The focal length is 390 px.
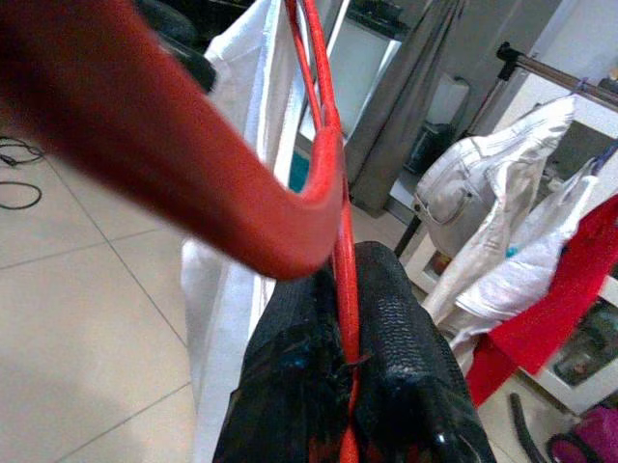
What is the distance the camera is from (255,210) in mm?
63

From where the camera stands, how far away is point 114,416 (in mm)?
871

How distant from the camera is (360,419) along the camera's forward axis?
2.37 inches

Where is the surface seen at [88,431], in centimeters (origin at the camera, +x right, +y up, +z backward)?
(-46.7, -44.1, -83.9)

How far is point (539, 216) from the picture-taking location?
67.4 cm

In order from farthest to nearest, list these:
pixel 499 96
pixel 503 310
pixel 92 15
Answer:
1. pixel 499 96
2. pixel 503 310
3. pixel 92 15

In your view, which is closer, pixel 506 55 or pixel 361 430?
pixel 361 430

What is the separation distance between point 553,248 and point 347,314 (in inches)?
23.21

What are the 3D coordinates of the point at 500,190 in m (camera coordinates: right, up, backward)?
(0.299, 0.056, -0.593)

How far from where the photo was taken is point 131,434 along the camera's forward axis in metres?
0.853

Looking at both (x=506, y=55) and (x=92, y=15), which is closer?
(x=92, y=15)

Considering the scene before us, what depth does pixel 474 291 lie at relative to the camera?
1.993ft

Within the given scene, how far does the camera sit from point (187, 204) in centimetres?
6.1

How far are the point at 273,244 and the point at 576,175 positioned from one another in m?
0.729

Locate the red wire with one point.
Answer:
(332, 193)

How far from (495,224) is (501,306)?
0.126m

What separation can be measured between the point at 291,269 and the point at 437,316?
0.661 m

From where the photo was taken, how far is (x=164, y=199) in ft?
0.199
